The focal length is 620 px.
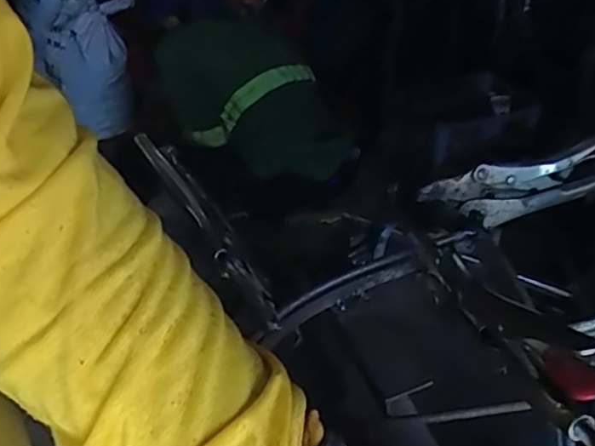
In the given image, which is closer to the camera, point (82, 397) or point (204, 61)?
point (82, 397)

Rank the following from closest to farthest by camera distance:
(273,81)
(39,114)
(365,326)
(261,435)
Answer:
1. (261,435)
2. (39,114)
3. (365,326)
4. (273,81)

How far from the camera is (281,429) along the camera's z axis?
9.06 inches

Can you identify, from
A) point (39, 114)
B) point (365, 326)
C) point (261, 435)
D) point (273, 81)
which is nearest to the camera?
point (261, 435)

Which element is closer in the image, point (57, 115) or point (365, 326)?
point (57, 115)

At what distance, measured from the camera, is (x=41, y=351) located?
231 millimetres

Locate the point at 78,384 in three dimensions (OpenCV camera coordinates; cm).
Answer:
(-7.9, 5.8, 22.8)

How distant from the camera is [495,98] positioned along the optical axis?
2.051m

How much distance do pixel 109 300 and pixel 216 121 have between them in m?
1.373

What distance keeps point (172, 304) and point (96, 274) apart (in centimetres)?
3.0

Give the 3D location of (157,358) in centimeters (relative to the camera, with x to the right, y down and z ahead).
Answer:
(-5.2, 5.1, 23.4)

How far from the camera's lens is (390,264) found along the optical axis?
1.159 ft

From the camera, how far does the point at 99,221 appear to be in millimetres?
240

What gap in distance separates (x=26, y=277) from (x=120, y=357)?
0.045 meters

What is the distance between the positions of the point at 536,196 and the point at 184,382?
0.954 feet

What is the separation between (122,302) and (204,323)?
3.4cm

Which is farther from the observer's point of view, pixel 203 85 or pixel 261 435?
pixel 203 85

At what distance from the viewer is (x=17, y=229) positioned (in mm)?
229

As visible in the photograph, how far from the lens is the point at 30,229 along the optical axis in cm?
22.9

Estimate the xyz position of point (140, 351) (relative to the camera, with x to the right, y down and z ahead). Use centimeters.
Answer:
(-5.7, 4.7, 22.8)

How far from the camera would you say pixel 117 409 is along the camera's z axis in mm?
226

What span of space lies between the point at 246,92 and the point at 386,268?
3.957 ft

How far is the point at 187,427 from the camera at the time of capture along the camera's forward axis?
8.96 inches
